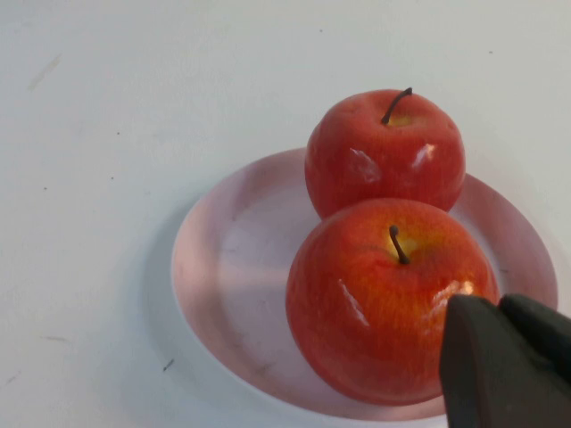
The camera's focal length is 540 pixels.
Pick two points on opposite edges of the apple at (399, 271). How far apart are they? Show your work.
Real span ≈ 7.8 cm
Opposite edges: (330, 384), (438, 209)
Span in the image = √((438 - 330)² + (384 - 209)²) = 206 px
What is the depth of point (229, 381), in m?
0.237
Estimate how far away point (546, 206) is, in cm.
32.4
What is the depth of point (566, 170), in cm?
35.0
